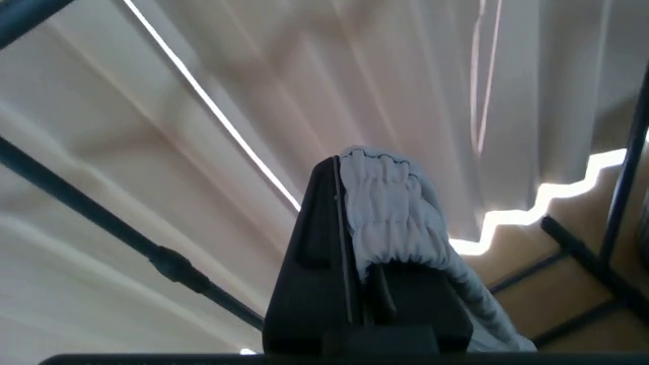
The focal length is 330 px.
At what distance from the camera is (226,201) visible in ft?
2.58

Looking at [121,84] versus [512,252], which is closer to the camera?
[121,84]

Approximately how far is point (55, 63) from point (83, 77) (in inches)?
1.51

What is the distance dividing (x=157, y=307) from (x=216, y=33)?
0.78m

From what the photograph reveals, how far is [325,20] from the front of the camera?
591 mm

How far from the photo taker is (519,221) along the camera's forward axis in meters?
1.11

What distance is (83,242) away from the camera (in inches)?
28.60

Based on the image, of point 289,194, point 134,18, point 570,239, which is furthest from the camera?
point 570,239

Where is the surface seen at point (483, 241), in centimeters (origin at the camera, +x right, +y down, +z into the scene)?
(55.5, 19.3, 112.1)

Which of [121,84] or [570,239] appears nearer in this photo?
[121,84]

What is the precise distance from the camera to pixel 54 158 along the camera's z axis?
0.59 meters

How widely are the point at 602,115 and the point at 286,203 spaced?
3.006 feet

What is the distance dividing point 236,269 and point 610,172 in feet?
3.91

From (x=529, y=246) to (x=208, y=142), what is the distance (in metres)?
1.02

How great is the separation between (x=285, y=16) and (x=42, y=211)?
59.9 centimetres

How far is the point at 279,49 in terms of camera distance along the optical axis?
23.57 inches

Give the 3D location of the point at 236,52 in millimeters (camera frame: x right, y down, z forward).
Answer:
(-149, -239, 593)

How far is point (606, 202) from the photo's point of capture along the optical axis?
40.53 inches

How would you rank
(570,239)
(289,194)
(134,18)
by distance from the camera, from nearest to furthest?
(134,18) → (289,194) → (570,239)

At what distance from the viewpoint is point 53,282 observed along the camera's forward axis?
783mm

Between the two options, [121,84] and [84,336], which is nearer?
[121,84]

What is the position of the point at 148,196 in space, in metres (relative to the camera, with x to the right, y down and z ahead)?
(-0.353, 0.023, 0.680)

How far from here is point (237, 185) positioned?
759 millimetres
